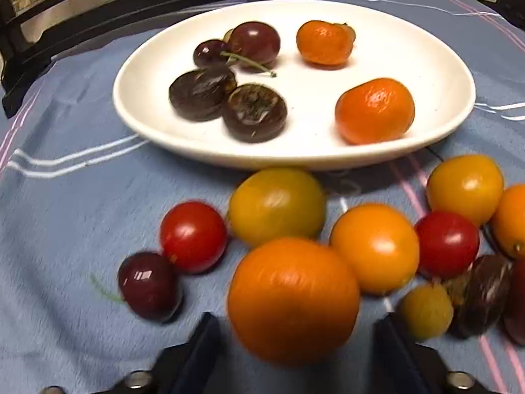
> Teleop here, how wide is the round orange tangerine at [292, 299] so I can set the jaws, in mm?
43 millimetres wide.
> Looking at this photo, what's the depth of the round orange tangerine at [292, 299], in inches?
It's about 3.6 inches away.
